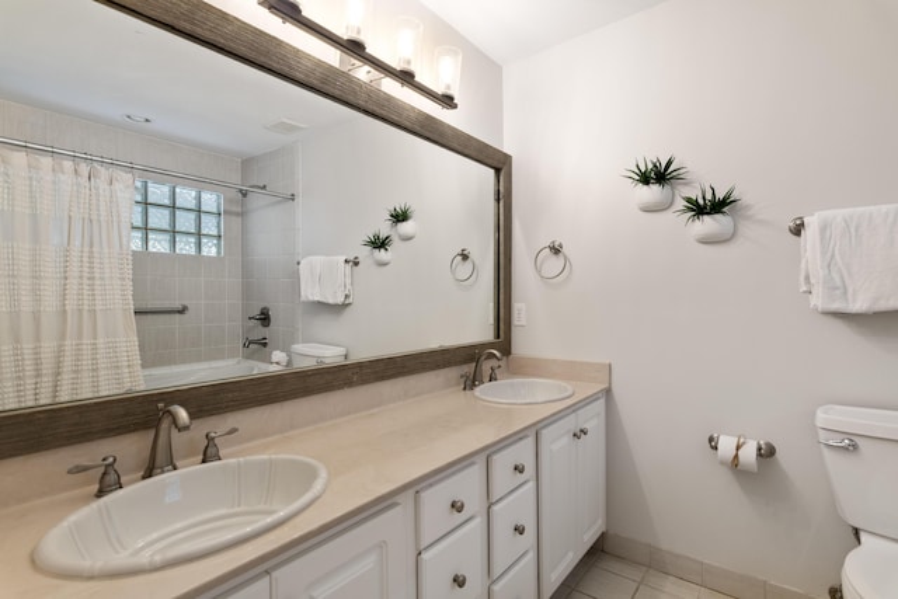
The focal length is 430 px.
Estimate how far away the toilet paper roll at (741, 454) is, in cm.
163.5
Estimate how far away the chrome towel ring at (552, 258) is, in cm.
219.3
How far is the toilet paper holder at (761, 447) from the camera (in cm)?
161.8
